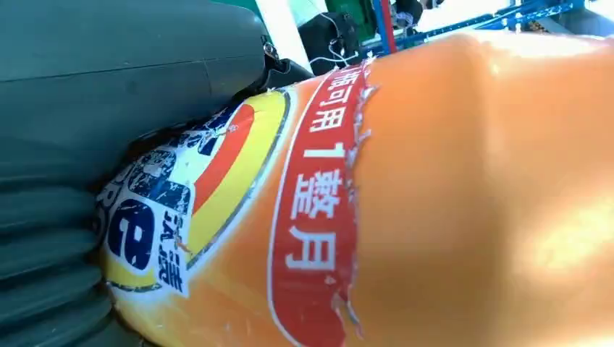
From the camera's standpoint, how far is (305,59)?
0.760 m

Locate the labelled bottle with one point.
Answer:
(434, 181)
